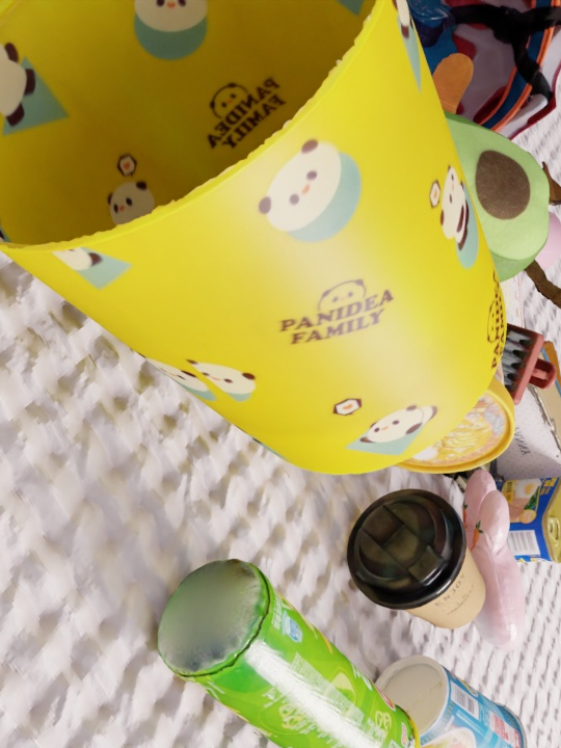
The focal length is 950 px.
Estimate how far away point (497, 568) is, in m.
0.829
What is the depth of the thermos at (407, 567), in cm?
74.9
